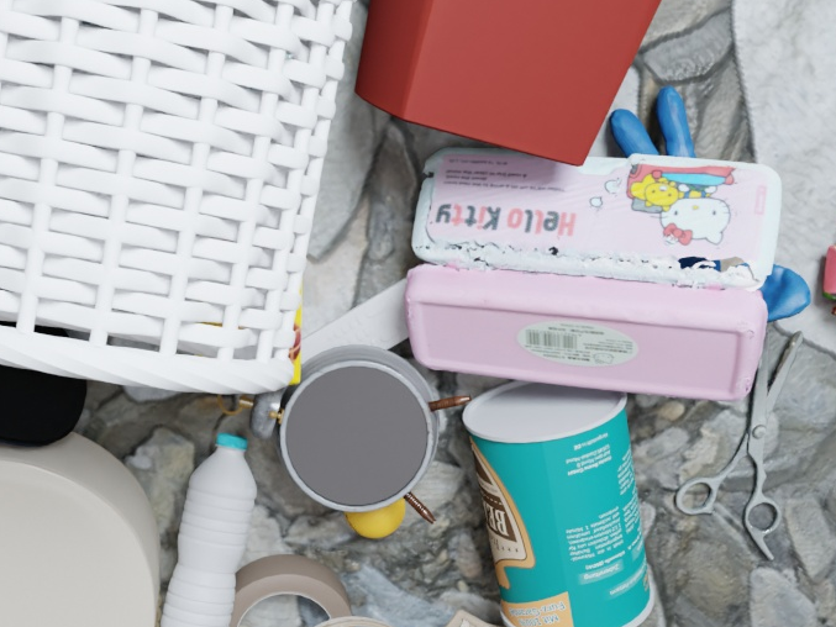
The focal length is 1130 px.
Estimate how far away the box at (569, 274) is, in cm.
65.4
